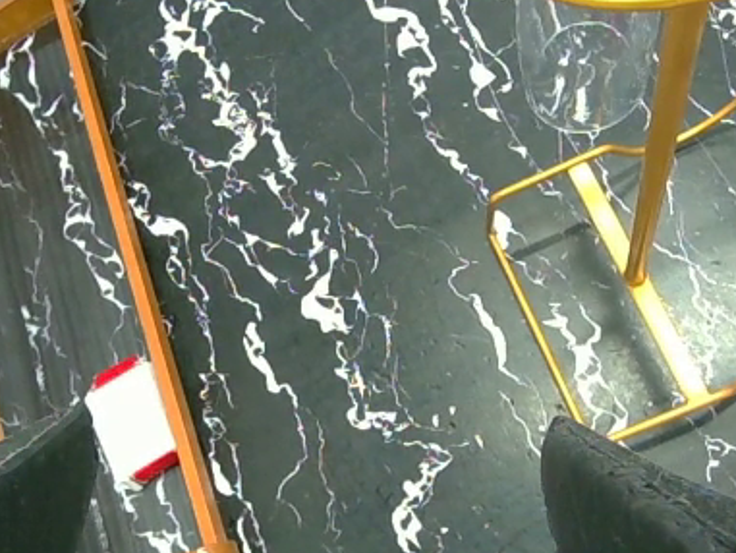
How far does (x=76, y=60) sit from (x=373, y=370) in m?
0.34

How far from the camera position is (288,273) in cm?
51.2

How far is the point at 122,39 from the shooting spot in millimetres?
609

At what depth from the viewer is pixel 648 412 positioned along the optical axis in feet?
1.41

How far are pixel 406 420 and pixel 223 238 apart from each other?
0.18 meters

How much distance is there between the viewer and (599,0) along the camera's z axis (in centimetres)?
14.4

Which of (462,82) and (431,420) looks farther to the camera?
(462,82)

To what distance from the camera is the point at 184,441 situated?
1.519ft

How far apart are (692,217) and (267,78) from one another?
0.30 meters

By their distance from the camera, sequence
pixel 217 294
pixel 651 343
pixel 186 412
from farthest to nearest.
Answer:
pixel 217 294 > pixel 186 412 > pixel 651 343

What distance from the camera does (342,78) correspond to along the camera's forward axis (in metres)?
0.55

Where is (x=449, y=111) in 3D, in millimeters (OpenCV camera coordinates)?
(53, -109, 517)

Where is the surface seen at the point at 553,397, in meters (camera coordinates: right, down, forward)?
(0.108, 0.071, 0.446)

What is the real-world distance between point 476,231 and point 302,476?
0.19m

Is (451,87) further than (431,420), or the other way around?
(451,87)

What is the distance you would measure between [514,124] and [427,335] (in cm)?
14.8

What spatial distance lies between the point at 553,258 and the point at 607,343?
61mm

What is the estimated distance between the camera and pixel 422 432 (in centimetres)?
45.9

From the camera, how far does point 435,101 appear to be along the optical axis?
0.52 m

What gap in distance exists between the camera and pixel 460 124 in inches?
20.17

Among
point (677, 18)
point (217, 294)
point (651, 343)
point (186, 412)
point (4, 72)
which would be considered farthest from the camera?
point (4, 72)

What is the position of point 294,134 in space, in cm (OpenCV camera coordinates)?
(-5.2, -10.0, 54.2)

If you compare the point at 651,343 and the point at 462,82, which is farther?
the point at 462,82
